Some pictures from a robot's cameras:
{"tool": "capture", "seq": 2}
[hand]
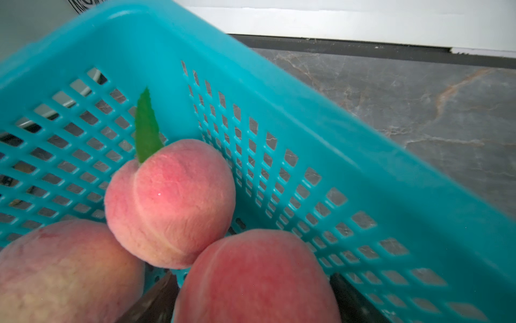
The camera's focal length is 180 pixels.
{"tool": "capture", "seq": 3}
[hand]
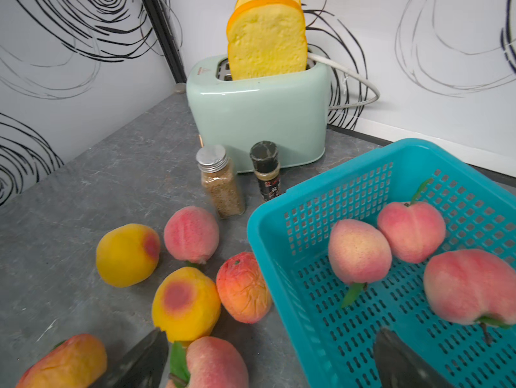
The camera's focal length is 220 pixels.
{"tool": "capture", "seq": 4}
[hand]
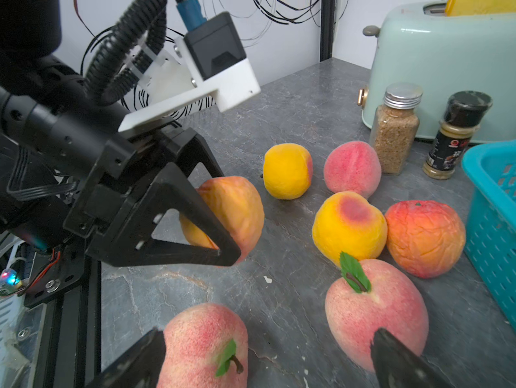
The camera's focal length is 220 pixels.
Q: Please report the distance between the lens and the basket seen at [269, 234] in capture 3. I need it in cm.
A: Maybe 25.5 cm.
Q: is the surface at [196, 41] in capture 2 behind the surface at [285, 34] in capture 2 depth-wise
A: No
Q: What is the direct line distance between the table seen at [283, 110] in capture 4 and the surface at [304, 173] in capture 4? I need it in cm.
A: Estimated: 27.8 cm.
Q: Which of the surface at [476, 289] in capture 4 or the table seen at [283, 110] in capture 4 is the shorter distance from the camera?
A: The surface at [476, 289] in capture 4 is in front.
